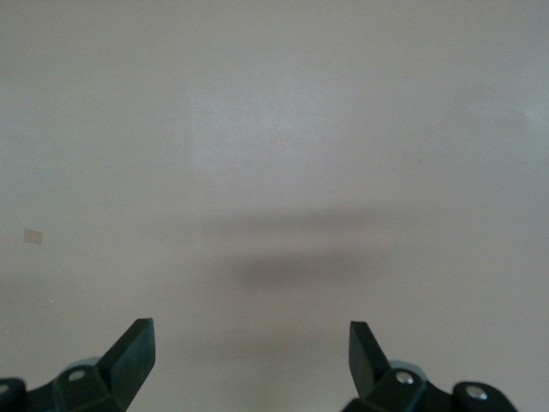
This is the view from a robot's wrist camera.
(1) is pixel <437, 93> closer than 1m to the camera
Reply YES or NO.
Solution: YES
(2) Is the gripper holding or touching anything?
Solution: The gripper doesn't appear to be holding anything, as the space between its fingers is empty.
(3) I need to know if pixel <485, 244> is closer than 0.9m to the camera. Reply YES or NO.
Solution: YES
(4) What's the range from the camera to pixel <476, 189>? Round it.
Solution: about 0.55m
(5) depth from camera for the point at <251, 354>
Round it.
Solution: about 0.59m
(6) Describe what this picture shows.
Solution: Two dark gripper fingers reach in from the bottom edge in front of a plain, pale surface with soft shadows and a small tan square on the left.
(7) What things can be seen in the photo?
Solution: Two black gripper fingers, a pale surface, a small tan square
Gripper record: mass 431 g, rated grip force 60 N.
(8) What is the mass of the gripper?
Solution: 431 g
